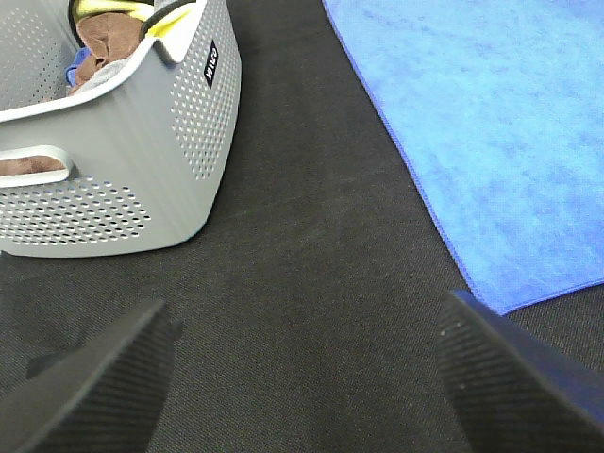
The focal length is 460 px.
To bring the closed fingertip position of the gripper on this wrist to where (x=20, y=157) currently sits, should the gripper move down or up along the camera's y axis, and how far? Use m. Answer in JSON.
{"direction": "up", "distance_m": 0.067}

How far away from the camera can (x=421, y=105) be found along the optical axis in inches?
20.87

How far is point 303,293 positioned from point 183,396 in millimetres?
125

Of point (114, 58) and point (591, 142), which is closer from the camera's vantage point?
point (591, 142)

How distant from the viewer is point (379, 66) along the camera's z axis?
1.928 feet

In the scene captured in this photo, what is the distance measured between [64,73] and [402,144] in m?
0.43

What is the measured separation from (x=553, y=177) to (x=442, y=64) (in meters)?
0.21

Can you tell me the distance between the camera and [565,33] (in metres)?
0.57

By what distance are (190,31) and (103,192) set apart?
6.39 inches

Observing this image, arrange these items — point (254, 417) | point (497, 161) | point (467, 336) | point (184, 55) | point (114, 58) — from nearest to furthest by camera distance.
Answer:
point (467, 336)
point (254, 417)
point (184, 55)
point (497, 161)
point (114, 58)

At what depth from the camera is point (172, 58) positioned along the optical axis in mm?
370

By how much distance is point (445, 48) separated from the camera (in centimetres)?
58.8

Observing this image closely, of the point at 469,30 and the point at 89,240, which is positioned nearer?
the point at 89,240

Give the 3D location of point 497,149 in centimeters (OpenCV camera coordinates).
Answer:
(19.8, -5.7, 47.1)

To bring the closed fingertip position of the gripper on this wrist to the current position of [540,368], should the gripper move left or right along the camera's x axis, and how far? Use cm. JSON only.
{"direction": "right", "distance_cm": 4.1}

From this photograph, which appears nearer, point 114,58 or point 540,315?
point 540,315

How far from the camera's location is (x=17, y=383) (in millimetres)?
392

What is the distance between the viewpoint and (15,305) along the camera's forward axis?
444mm

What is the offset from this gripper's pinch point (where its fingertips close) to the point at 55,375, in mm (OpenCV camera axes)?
(-43, -2, -39)

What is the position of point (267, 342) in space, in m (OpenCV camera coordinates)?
(-0.027, 0.111, 0.381)

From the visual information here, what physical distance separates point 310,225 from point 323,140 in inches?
4.64

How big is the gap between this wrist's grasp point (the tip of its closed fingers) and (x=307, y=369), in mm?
259

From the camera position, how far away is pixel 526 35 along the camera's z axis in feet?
1.90

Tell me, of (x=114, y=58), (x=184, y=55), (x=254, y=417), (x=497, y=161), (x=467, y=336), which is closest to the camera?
(x=467, y=336)

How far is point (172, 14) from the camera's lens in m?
0.49

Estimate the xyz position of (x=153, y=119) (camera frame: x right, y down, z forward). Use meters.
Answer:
(-0.112, -0.066, 0.357)

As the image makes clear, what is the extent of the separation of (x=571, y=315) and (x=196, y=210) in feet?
1.06
